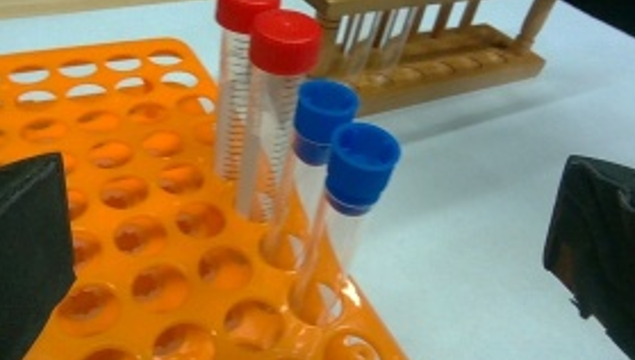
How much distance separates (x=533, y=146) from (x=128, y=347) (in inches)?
11.73

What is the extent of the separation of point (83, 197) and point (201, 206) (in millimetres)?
44

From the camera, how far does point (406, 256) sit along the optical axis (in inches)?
9.99

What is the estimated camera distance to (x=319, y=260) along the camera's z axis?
14.7 centimetres

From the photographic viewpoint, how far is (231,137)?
0.605 ft

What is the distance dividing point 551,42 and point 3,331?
524mm

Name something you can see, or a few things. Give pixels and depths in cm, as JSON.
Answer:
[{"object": "orange rack", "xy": [121, 258], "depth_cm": 15.9}]

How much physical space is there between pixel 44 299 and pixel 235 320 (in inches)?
3.50

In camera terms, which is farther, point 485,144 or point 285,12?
point 485,144

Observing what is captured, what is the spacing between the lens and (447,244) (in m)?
0.265

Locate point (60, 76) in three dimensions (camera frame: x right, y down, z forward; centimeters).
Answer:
(-12.3, -5.0, 22.3)

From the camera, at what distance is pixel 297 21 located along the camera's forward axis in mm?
143

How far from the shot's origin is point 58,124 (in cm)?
20.1

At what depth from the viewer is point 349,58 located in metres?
0.311

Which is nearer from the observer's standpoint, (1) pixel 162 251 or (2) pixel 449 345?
(1) pixel 162 251

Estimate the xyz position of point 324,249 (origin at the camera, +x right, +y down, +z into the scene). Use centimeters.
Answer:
(0.2, 2.0, 14.3)

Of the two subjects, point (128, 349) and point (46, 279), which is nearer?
point (46, 279)

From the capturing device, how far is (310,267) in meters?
0.152
